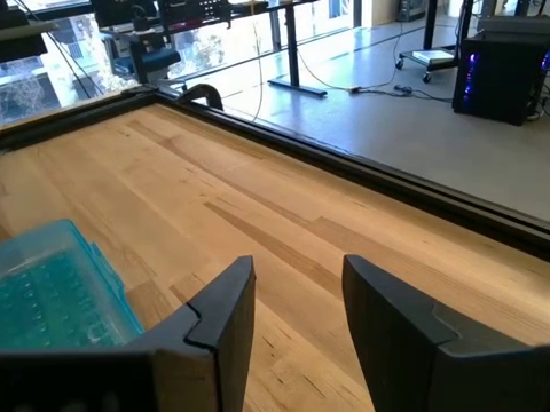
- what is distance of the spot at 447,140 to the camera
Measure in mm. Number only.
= 2368
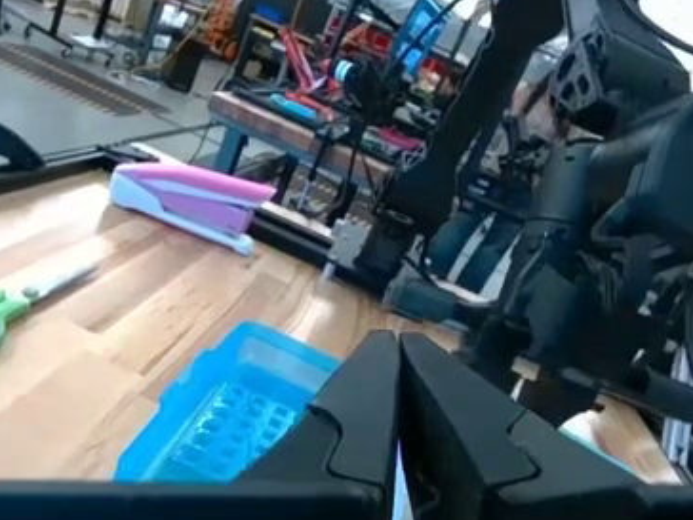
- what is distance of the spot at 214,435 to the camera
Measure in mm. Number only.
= 393
